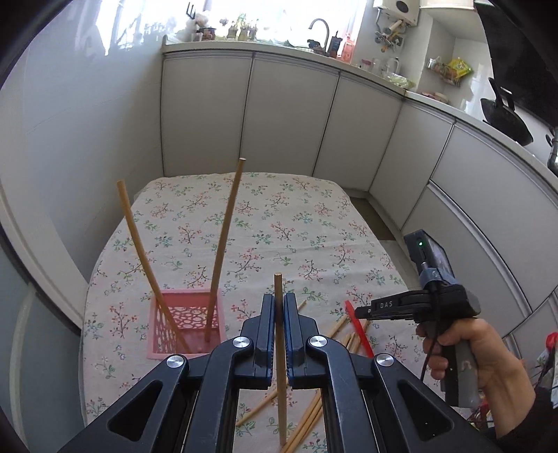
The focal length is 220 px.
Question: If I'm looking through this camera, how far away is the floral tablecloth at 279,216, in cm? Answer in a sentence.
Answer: The distance from the camera to the floral tablecloth at 279,216 is 50.2 centimeters.

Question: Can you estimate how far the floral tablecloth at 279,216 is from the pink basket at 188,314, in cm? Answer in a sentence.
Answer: The straight-line distance between the pink basket at 188,314 and the floral tablecloth at 279,216 is 32.2 centimeters.

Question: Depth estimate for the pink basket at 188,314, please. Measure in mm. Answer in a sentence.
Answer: The camera is separated from the pink basket at 188,314 by 240 millimeters.

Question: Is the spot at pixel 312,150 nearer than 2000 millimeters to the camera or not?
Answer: yes

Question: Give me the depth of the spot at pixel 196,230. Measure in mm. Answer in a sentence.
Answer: Measured from the camera, the spot at pixel 196,230 is 420 millimeters away.

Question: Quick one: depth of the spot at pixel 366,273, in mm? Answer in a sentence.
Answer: In camera coordinates, the spot at pixel 366,273 has a depth of 414 millimeters.

